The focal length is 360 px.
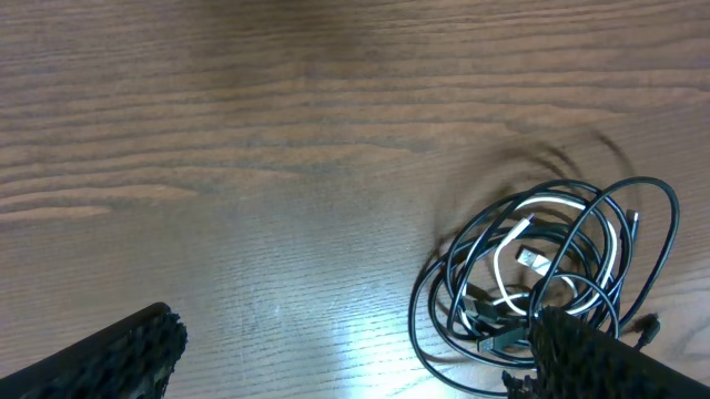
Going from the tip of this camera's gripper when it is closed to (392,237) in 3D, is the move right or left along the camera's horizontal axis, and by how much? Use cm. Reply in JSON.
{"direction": "right", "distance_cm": 2.8}

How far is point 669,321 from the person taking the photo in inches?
12.84

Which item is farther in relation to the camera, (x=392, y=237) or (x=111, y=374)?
(x=392, y=237)

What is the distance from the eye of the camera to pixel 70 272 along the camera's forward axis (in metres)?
0.252

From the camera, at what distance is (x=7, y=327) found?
0.821 ft

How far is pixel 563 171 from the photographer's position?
11.64 inches

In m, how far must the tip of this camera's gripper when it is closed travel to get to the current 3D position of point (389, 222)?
0.188

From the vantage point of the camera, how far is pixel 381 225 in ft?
0.918

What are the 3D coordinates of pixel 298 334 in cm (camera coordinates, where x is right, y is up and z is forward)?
(-4.6, -10.5, 28.0)

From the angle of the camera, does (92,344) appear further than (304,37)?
No

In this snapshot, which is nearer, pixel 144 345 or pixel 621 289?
pixel 144 345

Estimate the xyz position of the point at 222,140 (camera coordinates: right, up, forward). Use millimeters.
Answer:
(-97, 43, 257)

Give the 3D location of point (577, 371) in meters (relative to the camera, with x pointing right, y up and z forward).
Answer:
(0.049, -0.038, 0.079)

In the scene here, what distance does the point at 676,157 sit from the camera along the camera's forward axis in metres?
0.308

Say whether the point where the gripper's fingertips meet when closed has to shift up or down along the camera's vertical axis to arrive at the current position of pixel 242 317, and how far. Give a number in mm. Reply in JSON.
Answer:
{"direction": "down", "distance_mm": 56}

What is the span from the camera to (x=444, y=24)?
10.62 inches

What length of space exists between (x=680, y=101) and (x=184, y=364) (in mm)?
457

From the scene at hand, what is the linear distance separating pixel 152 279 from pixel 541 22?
35.4 cm

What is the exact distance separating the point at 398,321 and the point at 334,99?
18.1 centimetres

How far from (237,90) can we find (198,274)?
0.137 metres

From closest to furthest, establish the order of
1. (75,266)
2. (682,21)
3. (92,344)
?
(92,344)
(75,266)
(682,21)

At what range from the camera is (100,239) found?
9.94 inches

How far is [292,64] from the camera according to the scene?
258mm

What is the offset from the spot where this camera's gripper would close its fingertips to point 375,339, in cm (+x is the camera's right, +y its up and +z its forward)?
(1.5, -7.9, 19.4)

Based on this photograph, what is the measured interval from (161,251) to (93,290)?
0.055m

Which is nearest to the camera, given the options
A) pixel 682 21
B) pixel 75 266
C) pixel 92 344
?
pixel 92 344

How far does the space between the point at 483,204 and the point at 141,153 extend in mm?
258
